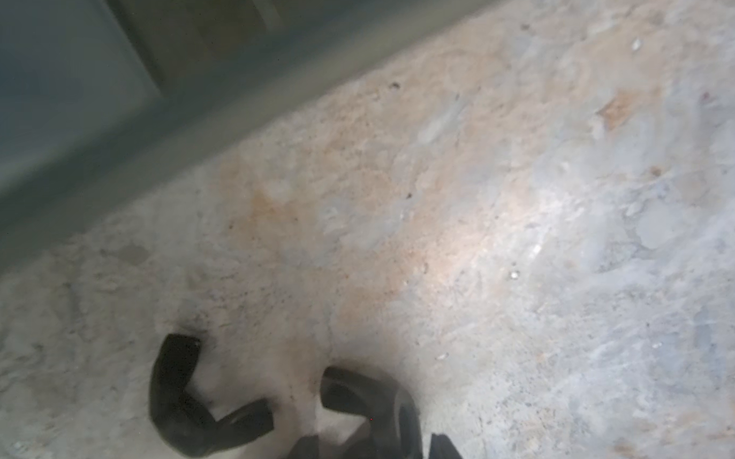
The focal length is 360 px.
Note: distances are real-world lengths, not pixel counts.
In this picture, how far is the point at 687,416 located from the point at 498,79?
12.4 centimetres

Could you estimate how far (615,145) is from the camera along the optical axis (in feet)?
0.27

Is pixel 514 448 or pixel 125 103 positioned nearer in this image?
pixel 125 103

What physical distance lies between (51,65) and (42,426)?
82mm

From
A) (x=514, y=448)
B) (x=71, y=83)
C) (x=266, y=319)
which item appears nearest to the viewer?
(x=71, y=83)

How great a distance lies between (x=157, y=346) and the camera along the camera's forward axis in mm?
86

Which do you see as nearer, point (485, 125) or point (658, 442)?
point (485, 125)

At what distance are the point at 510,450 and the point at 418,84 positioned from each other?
0.348 feet

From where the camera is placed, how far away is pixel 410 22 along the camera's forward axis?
70 millimetres

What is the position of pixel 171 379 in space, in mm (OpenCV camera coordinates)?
(-45, 33, 83)

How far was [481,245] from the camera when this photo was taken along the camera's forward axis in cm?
8.7

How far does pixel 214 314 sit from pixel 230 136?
39 millimetres

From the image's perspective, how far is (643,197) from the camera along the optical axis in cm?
8.8

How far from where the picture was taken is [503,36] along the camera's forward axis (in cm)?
7.3

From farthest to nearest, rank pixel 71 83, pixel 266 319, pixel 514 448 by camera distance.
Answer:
1. pixel 514 448
2. pixel 266 319
3. pixel 71 83

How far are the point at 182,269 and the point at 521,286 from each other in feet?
0.27

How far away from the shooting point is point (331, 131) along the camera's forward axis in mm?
75

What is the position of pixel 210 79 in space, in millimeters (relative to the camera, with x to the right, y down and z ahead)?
(-29, -26, 69)

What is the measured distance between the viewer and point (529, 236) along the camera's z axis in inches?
3.45

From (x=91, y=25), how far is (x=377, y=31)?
0.05 metres

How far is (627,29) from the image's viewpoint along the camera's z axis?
0.07 meters

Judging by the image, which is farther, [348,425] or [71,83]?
[348,425]

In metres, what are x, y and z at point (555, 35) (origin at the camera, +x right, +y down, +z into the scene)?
(0.038, -0.037, 0.074)
